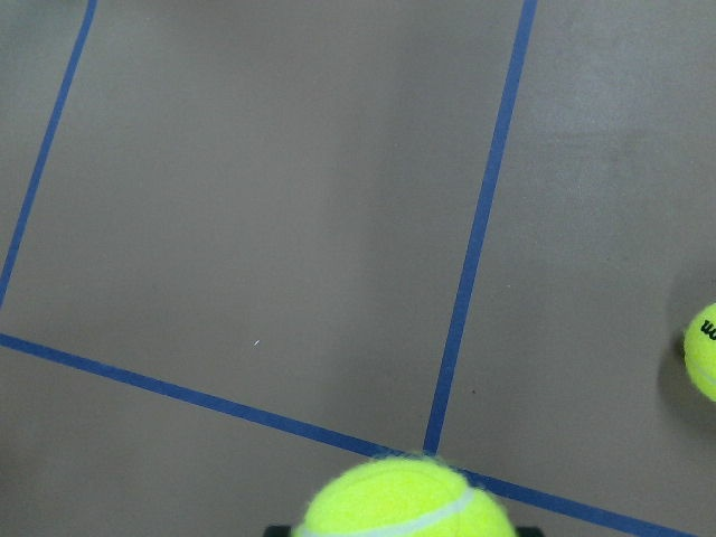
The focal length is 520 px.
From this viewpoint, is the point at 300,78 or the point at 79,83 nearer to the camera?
the point at 300,78

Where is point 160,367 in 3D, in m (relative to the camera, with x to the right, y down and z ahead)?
(-0.159, 0.081, 0.414)

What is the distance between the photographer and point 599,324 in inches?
13.82

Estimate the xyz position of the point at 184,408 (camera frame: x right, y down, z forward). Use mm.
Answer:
(-136, 111, 404)

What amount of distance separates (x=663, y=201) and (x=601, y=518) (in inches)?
8.48

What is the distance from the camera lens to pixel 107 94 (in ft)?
1.547

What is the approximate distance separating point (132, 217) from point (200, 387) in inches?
6.27

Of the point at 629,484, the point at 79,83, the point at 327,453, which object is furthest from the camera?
the point at 79,83

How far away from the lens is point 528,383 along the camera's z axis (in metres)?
0.354

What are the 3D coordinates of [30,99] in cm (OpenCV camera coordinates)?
(-31.2, -16.0, 49.0)

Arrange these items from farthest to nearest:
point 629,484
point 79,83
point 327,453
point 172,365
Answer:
point 79,83
point 172,365
point 327,453
point 629,484

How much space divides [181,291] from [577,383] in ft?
1.007

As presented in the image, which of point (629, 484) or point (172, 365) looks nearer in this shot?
point (629, 484)

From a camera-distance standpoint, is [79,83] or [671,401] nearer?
[671,401]

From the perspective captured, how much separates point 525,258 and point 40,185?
42.7cm

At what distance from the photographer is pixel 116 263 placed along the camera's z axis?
43.9 cm

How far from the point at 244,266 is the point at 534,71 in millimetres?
270

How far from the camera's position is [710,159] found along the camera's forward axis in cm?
35.4

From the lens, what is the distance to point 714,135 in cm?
35.6

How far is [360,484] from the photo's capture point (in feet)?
0.506

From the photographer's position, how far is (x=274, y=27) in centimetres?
44.6

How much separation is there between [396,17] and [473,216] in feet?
0.593

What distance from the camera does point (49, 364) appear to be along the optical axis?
0.436 meters
